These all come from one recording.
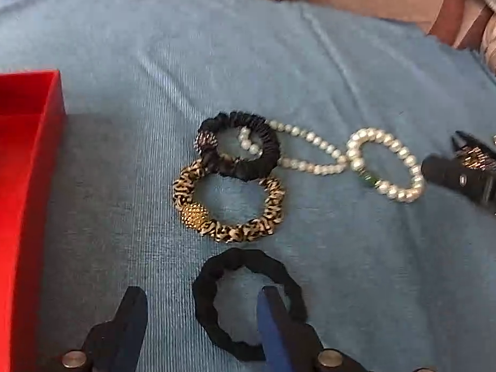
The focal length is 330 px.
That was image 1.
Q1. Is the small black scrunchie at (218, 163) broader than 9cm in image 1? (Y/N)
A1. N.

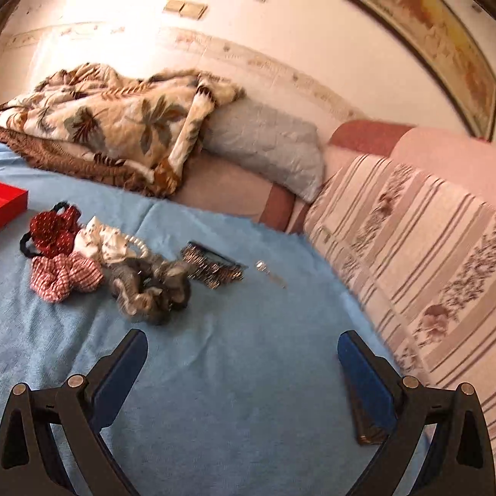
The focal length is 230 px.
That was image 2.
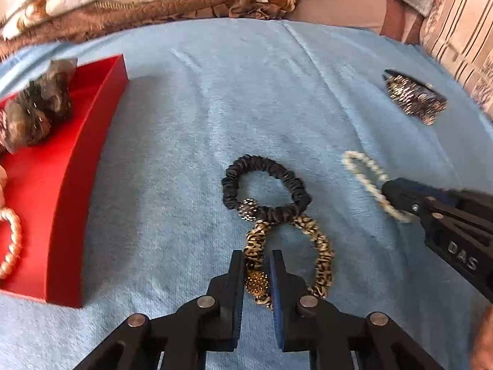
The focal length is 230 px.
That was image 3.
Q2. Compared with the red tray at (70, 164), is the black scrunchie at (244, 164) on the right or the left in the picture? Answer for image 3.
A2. right

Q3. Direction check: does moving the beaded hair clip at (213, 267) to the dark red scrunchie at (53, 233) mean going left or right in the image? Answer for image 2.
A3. left

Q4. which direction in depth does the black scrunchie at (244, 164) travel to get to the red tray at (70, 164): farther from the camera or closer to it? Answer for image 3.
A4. closer

